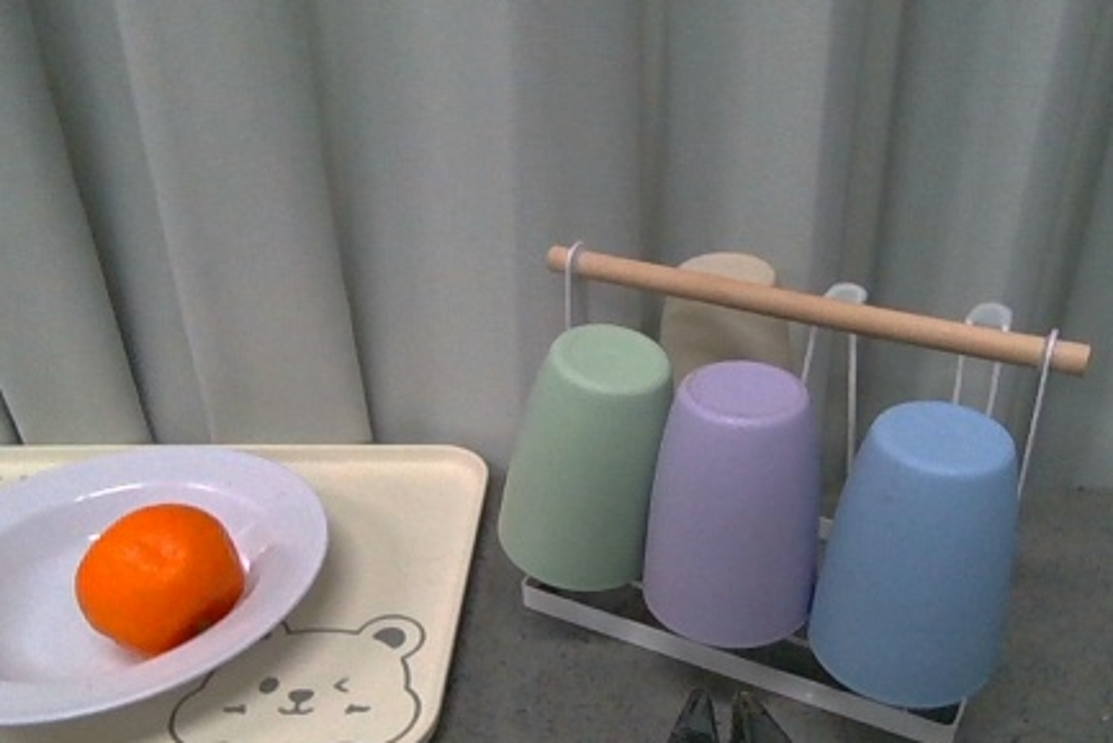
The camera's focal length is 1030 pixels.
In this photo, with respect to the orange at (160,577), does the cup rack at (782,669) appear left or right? right
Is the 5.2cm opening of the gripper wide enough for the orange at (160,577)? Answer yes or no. no
